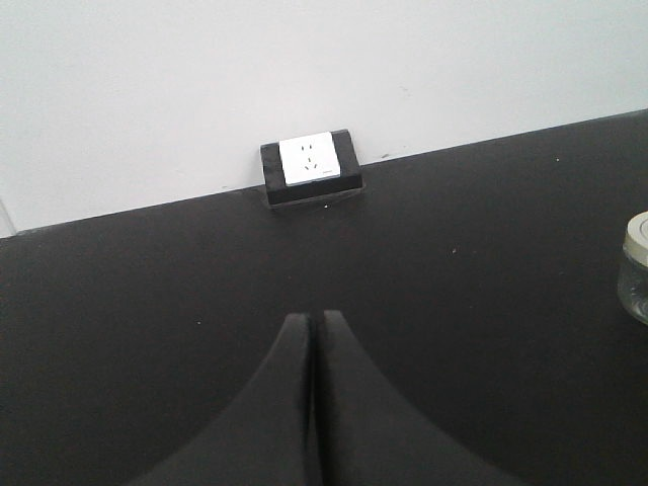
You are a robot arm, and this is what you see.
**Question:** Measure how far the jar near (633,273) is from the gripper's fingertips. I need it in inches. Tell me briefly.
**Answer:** Distance is 15.2 inches.

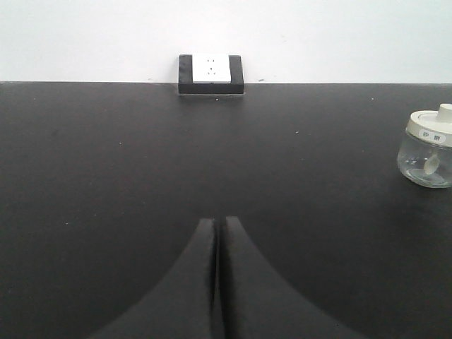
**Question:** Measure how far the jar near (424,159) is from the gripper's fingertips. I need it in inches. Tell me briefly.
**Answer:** Distance is 15.6 inches.

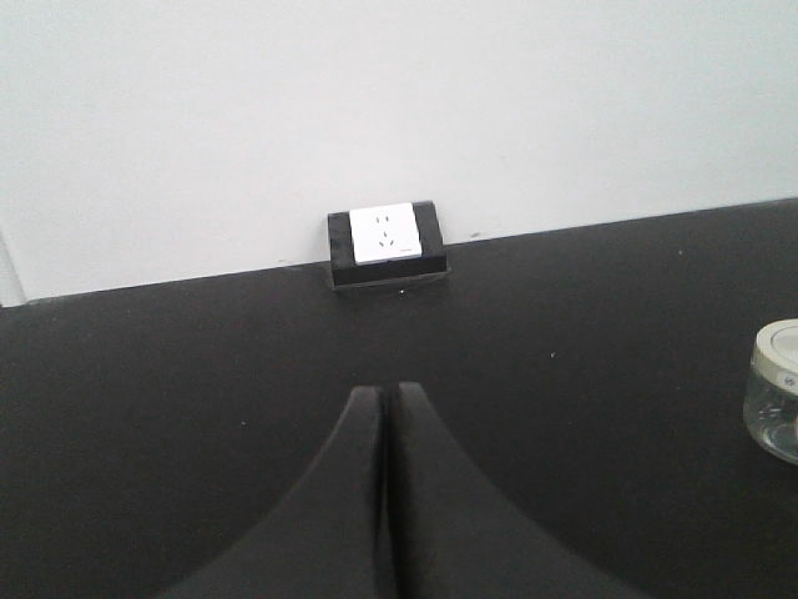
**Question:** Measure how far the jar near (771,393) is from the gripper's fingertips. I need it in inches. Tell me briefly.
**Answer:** Distance is 15.4 inches.

